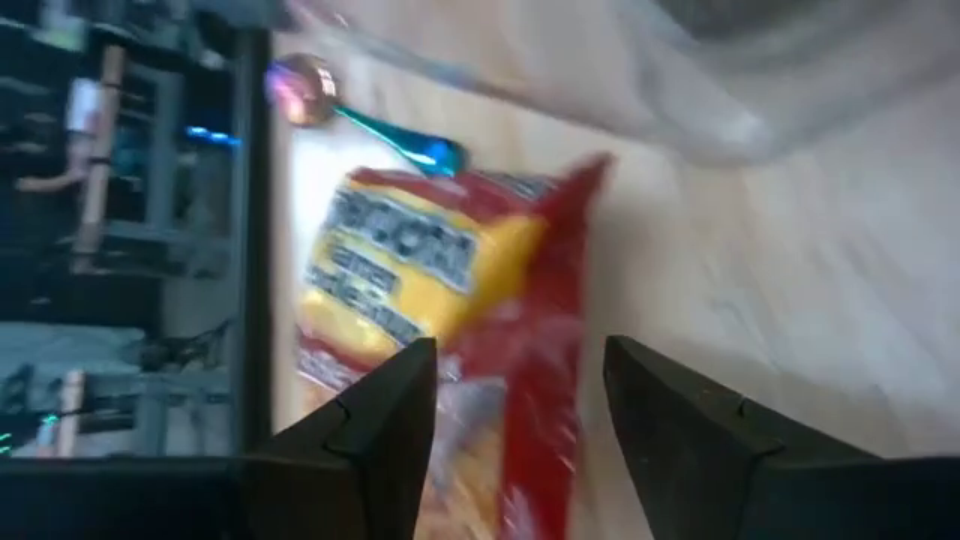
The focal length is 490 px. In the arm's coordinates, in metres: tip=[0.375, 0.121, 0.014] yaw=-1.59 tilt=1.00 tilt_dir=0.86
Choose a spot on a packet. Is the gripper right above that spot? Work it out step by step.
Packet: at (449, 324)
Where the gripper would land: (535, 359)
Error right in the image: about -0.015 m
Error up in the image: about 0.008 m
Image right, in the arm's axes = (cos(yaw), sin(yaw)) = (cos(-1.59), sin(-1.59)) = (-0.019, -1.000)
Image up, in the arm's axes = (-sin(yaw), cos(yaw)) = (1.000, -0.019)
Move = error right * image right + error up * image up = -0.015 * (-0.019, -1.000) + 0.008 * (1.000, -0.019) = (0.008, 0.015) m
New position = tip + move = (0.375, 0.121) + (0.008, 0.015) = (0.383, 0.136) m
Length of the move = sqrt(0.008^2 + 0.015^2) = 0.017 m
Lined up (within 0.02 m)? 0.017 < 0.02, so yes
